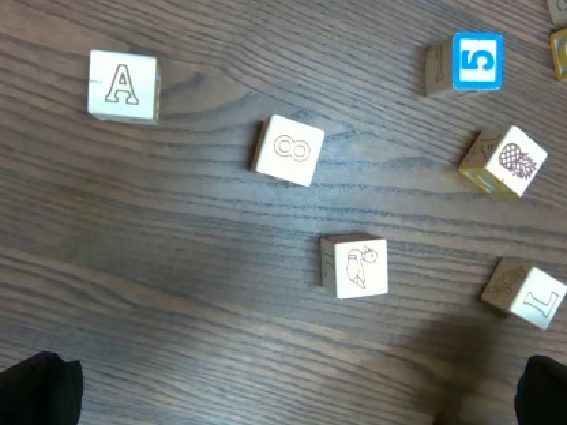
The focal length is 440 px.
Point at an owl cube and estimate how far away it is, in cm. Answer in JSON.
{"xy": [504, 160], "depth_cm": 25.0}
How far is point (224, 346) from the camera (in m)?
0.261
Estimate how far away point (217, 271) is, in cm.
25.6
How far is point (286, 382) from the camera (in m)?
0.270
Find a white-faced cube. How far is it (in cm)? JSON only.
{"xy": [353, 254], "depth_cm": 23.8}
